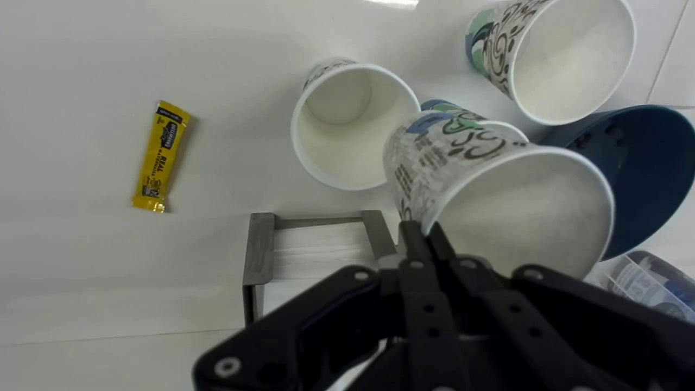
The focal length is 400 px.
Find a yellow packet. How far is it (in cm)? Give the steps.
Position in the image: (172, 118)
Opposite edges: (146, 153), (173, 160)
Size in pixels = sqrt((173 - 146)^2 + (160 - 153)^2) = 28 px
Actual size: about 2.5 cm
Depth = focal length * actual size / size in pixels = 400 * 2.5 / 28 = 35.7 cm
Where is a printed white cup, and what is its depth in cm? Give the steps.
Position in the image: (515, 194)
Opposite edges: (384, 151), (608, 241)
Size in pixels = sqrt((608 - 384)^2 + (241 - 151)^2) = 241 px
Actual size: about 12.0 cm
Depth = focal length * actual size / size in pixels = 400 * 12.0 / 241 = 19.9 cm
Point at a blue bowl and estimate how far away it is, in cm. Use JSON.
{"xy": [636, 140], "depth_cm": 41.6}
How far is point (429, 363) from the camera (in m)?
0.077
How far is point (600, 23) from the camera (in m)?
0.269
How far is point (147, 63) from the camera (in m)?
0.325
